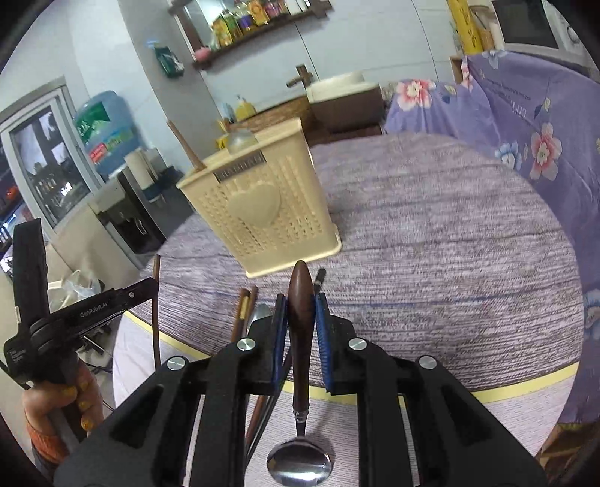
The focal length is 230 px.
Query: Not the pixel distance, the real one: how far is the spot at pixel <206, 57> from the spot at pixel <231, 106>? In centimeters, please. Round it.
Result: 34 centimetres
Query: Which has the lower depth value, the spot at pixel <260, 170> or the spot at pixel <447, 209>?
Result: the spot at pixel <260, 170>
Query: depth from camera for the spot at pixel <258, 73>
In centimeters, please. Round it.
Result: 94 centimetres
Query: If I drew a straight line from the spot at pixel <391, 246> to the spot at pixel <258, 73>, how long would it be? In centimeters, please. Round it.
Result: 116 centimetres
